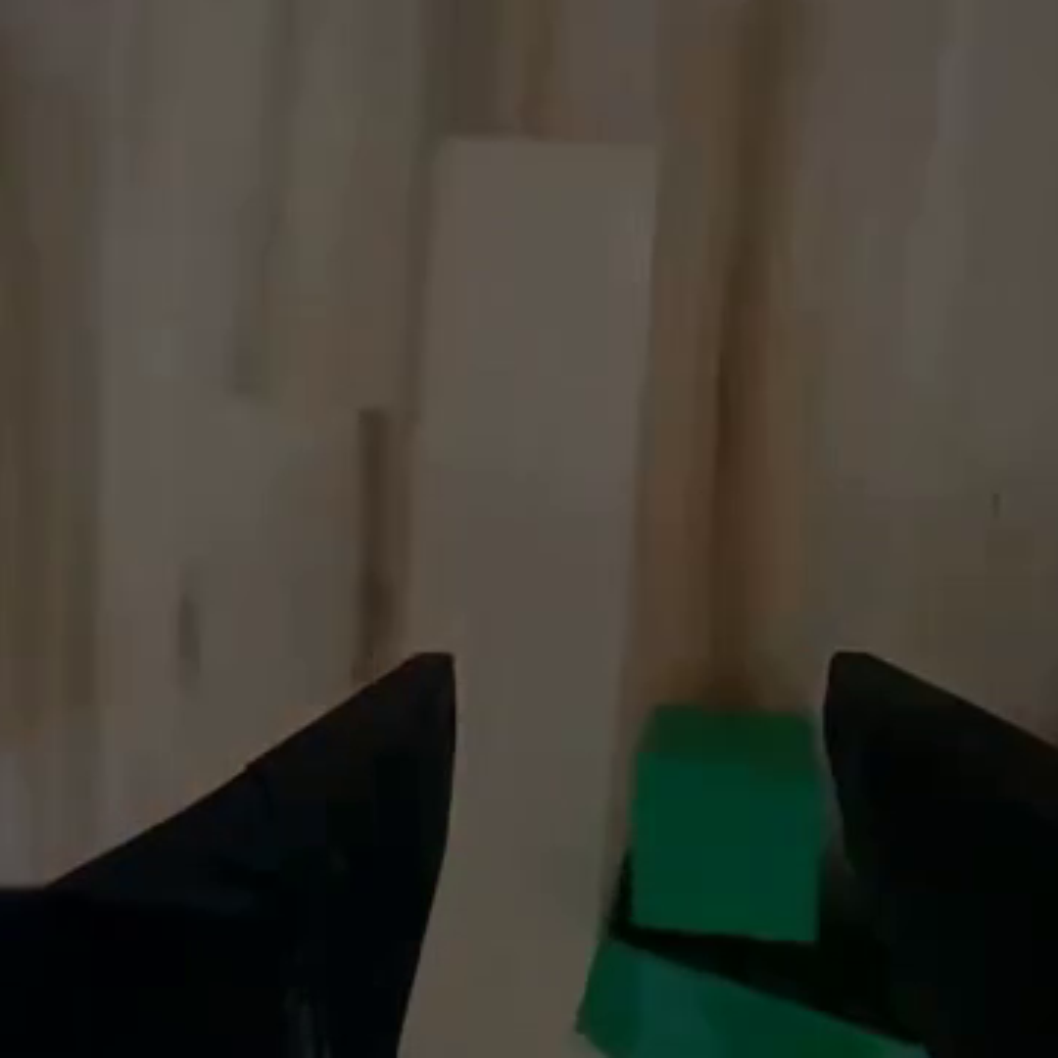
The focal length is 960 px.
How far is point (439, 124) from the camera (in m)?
0.172
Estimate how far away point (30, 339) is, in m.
0.194
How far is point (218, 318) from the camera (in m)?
0.185
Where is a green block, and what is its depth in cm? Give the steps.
Position in the image: (727, 783)
Endpoints: (720, 933), (737, 713)
Apparent size = √((737 − 720)² + (933 − 713)²) = 221 px
Physical size ≈ 3.7 cm
Depth = focal length × physical size ÷ apparent size = 960 × 3.7 ÷ 221 = 16.1 cm
